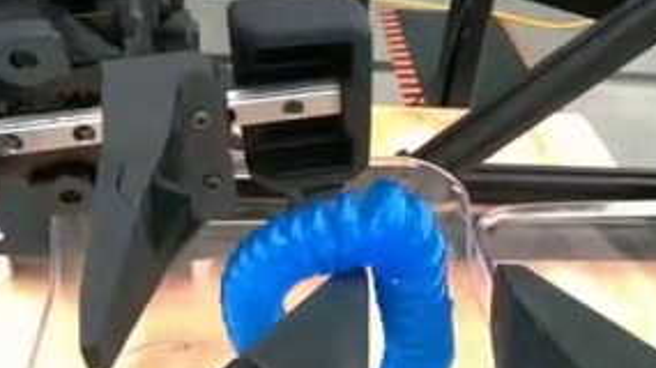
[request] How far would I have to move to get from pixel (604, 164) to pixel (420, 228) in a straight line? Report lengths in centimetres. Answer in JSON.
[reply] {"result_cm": 47.8}
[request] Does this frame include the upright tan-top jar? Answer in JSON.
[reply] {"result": false}
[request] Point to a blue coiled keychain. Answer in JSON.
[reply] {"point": [413, 304]}
